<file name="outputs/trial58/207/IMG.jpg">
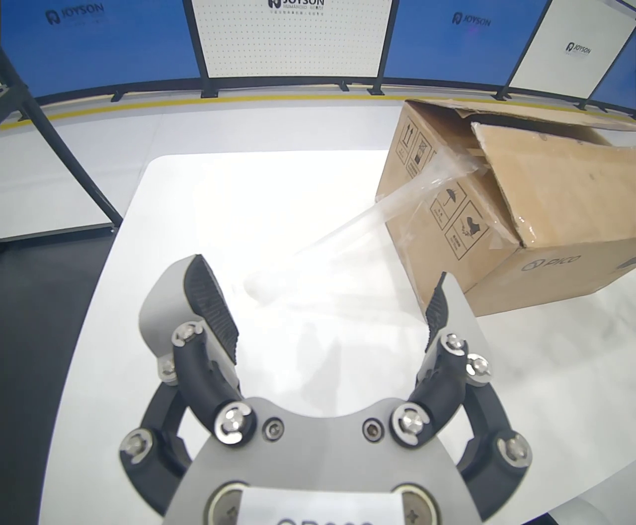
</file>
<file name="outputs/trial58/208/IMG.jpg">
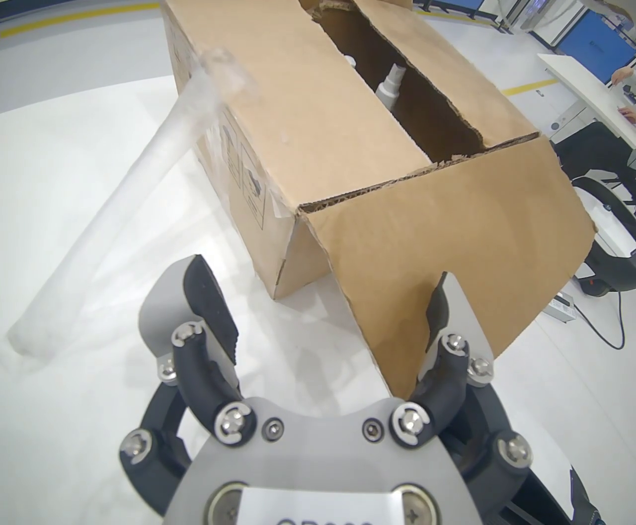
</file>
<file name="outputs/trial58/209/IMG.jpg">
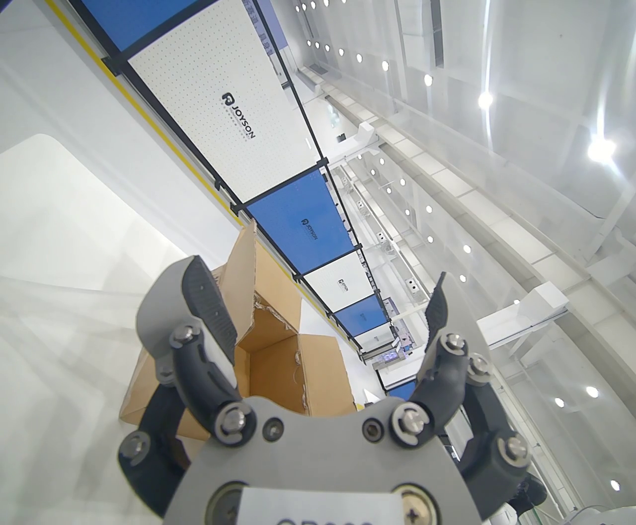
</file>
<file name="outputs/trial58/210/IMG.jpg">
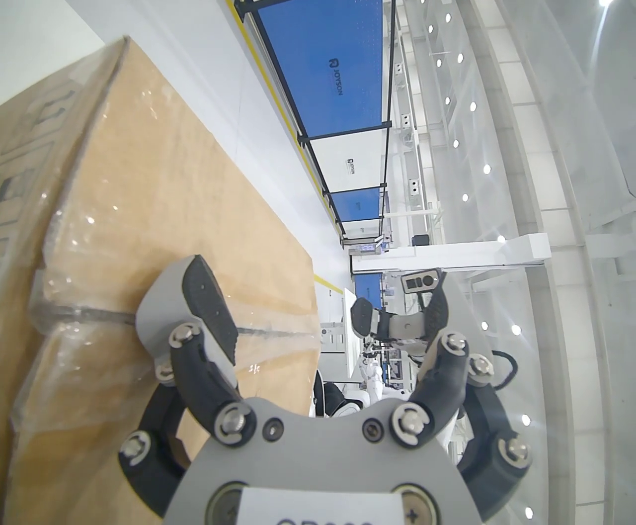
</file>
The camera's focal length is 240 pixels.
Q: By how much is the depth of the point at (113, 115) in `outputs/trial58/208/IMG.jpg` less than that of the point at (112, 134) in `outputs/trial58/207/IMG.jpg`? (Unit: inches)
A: 50.0
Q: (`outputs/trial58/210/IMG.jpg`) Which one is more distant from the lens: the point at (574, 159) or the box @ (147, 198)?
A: point at (574, 159)
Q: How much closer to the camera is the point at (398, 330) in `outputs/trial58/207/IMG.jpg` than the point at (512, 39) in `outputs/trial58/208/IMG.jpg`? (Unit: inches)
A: 126.5
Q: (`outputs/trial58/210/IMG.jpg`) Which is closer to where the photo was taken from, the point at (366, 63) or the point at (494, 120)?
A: point at (366, 63)
